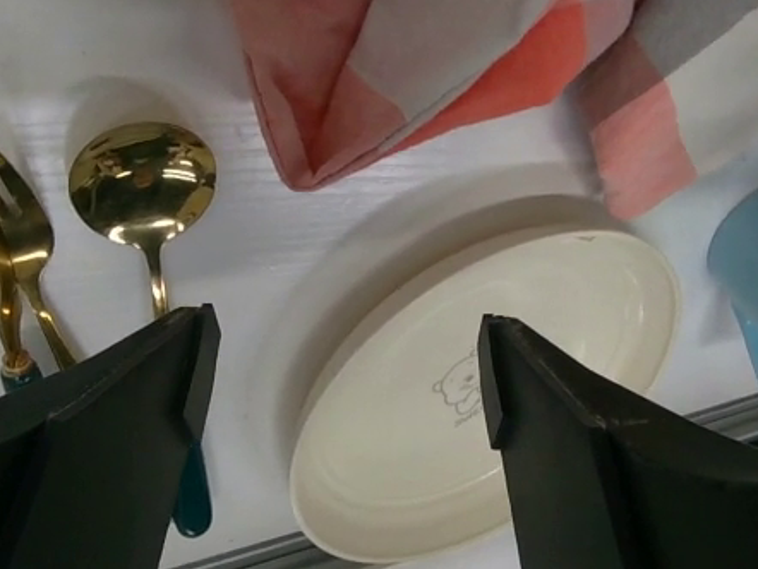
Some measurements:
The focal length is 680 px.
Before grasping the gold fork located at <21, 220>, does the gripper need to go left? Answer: yes
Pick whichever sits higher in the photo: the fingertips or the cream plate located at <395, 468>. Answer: The fingertips are higher in the photo.
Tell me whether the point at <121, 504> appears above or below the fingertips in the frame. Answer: In the frame, the point at <121, 504> is below the fingertips.
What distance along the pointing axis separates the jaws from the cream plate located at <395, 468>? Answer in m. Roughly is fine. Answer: 0.05 meters along the approach axis.
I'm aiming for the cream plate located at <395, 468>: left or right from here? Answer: Right!
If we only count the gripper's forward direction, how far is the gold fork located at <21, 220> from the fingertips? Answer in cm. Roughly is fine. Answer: The gold fork located at <21, 220> is 4 centimeters ahead.
